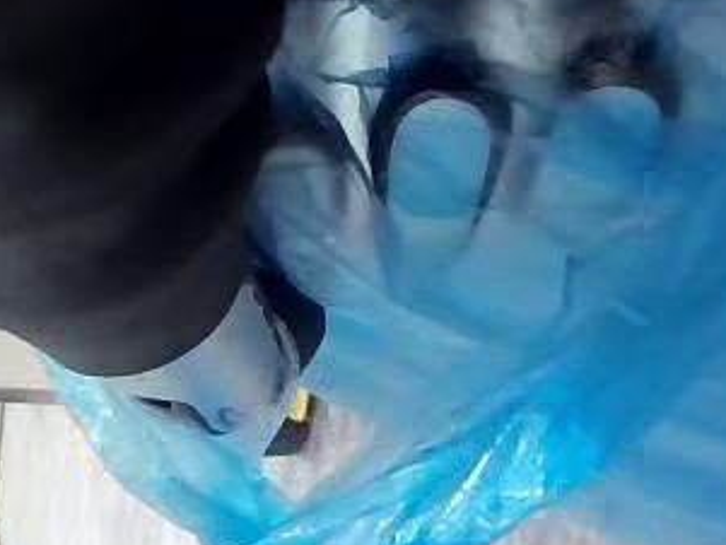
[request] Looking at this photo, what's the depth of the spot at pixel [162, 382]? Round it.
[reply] ~8 centimeters
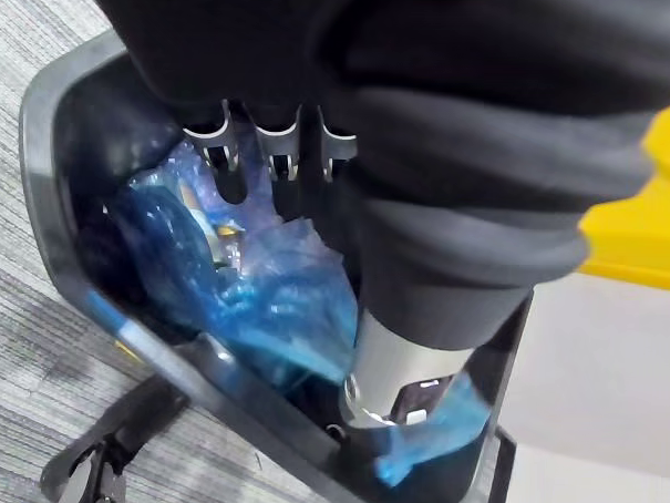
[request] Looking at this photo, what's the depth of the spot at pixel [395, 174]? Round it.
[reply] ~6 centimeters
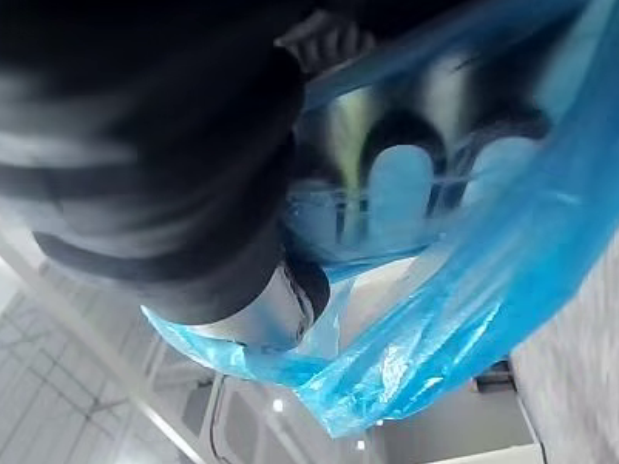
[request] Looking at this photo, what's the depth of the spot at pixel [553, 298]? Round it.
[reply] ~12 centimeters
